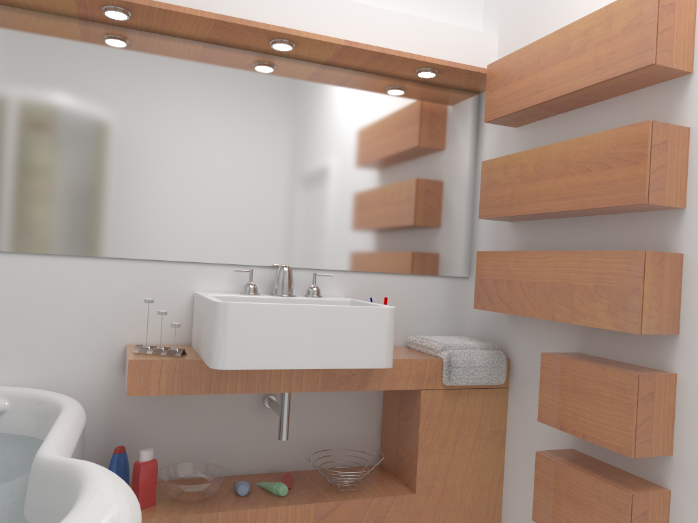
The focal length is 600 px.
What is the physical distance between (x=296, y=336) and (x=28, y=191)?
1.13 metres

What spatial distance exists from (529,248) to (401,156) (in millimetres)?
711

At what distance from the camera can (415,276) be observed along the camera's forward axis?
280cm

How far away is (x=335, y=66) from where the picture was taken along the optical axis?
2628mm

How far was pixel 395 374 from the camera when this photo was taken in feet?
7.78

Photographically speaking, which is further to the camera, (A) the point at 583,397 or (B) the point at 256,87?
(B) the point at 256,87

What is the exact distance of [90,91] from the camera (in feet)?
7.48

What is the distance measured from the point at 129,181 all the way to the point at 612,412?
188 centimetres

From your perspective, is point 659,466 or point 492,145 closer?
point 659,466

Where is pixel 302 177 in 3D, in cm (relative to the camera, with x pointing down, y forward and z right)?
(-36, 259, -20)

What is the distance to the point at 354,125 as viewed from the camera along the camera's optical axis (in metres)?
2.67

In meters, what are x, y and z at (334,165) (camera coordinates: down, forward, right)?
(-0.42, 2.64, -0.06)

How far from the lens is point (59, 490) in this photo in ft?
4.11

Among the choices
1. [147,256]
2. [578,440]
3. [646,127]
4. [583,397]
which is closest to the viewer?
[646,127]

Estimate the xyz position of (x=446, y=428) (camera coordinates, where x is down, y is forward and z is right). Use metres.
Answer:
(0.68, 2.46, 0.39)

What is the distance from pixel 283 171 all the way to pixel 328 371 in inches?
34.2

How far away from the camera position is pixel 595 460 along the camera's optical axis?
6.81 ft

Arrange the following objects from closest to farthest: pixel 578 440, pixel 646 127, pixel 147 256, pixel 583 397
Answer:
pixel 646 127, pixel 583 397, pixel 578 440, pixel 147 256

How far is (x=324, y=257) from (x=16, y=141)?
1.25 meters

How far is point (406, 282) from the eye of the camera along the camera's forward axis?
2785 millimetres

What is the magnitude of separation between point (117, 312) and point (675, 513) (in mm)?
2013

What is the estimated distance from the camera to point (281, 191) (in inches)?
101

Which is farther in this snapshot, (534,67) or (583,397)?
(534,67)
